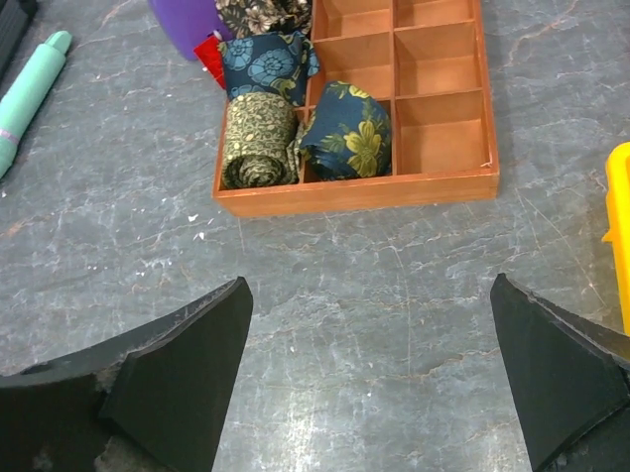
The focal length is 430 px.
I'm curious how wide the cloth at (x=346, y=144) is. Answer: 7.4 cm.
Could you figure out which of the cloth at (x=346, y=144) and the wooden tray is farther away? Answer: The wooden tray.
